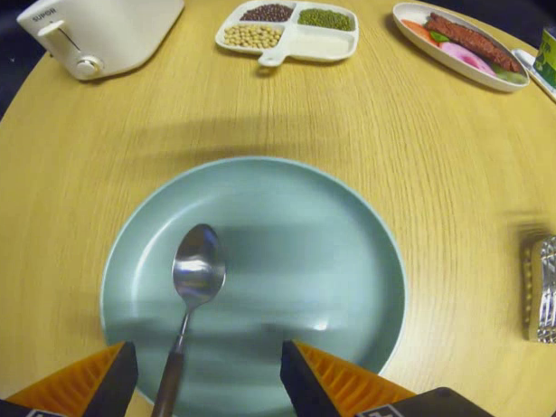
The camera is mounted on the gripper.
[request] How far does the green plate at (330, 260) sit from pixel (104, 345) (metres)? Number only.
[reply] 0.191
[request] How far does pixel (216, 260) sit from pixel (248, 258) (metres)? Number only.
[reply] 0.022
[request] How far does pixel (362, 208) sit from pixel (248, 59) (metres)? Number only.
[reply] 0.235
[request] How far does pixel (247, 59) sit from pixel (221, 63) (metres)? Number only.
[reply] 0.030
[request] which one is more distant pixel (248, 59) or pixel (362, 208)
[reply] pixel (248, 59)
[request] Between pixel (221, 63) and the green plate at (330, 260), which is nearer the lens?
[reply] green plate at (330, 260)
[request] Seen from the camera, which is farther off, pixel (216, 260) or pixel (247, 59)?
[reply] pixel (247, 59)
